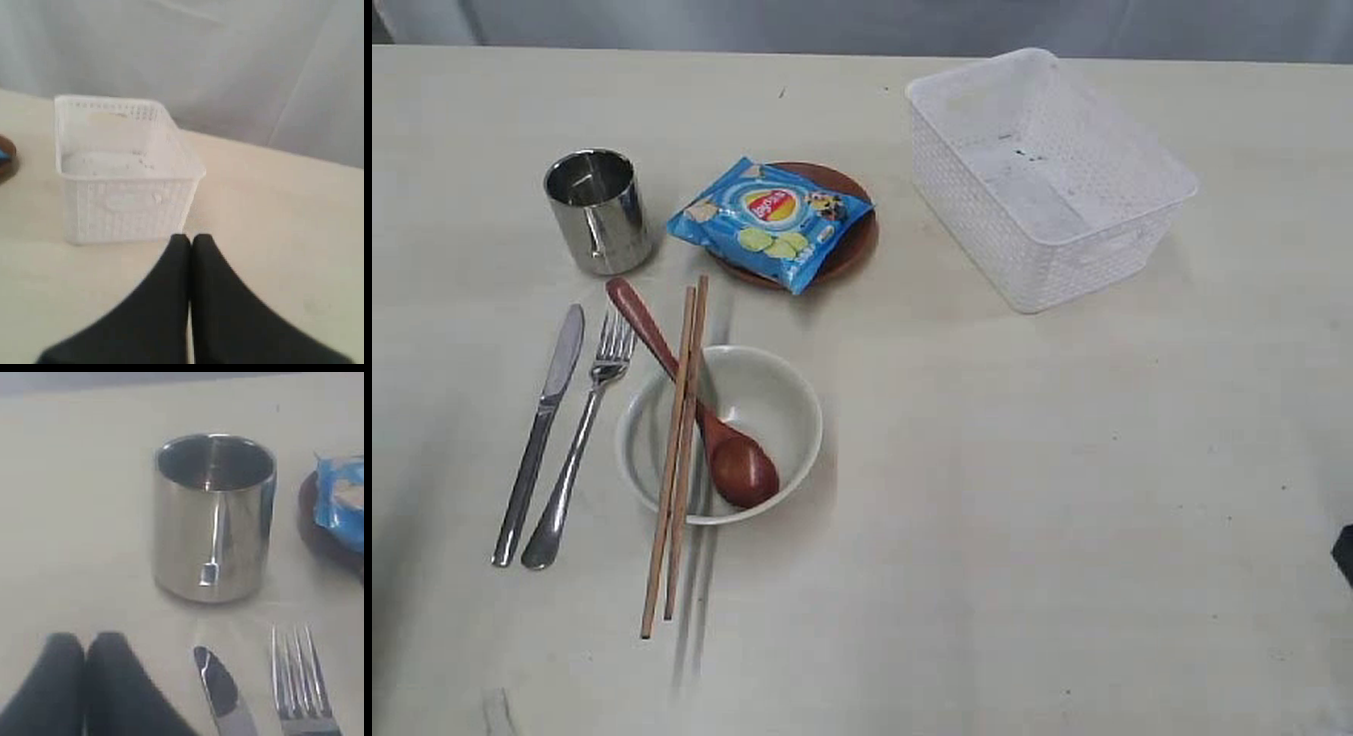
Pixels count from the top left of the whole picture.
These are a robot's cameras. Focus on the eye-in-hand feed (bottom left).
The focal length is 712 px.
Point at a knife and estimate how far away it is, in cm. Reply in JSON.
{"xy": [232, 713], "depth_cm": 34.6}
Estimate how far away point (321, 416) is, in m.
0.63
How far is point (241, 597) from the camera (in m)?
0.42
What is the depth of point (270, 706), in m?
0.35
